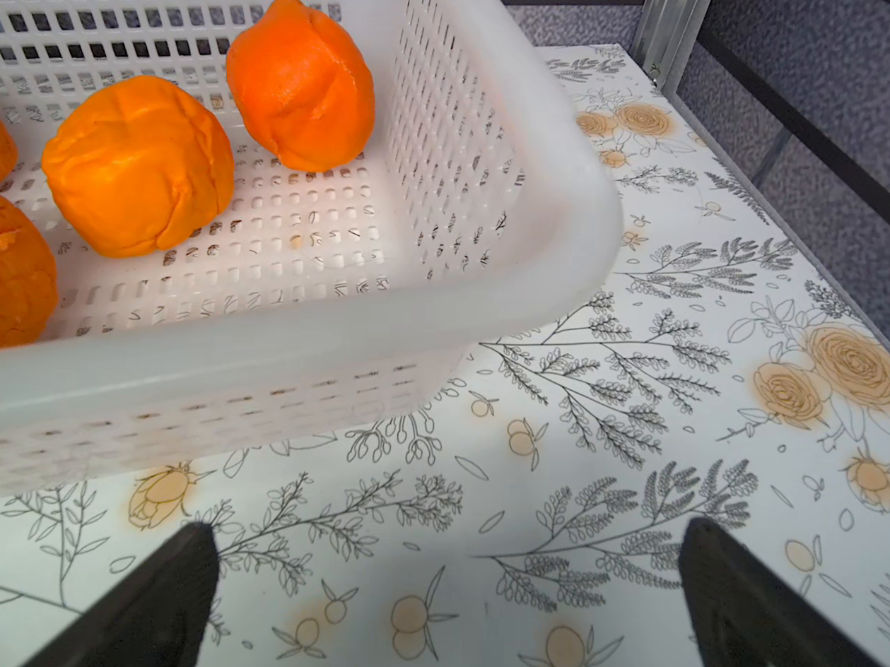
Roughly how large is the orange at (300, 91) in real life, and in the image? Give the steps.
Physical span ≈ 6.5 cm
Edge pixels: (253, 138), (353, 42)
Span in pixels = √((353 - 253)² + (138 - 42)²) = 139 px
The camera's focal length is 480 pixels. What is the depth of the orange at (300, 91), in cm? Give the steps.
Distance from the camera = focal length · physical span / span in pixels = 480 · 6.5 / 139 = 22.4 cm
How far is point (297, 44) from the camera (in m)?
0.221
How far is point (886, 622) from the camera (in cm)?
15.0
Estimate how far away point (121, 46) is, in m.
0.263
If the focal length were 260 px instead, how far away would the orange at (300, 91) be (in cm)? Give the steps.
Distance from the camera = focal length · physical span / span in pixels = 260 · 6.5 / 139 = 12.2 cm
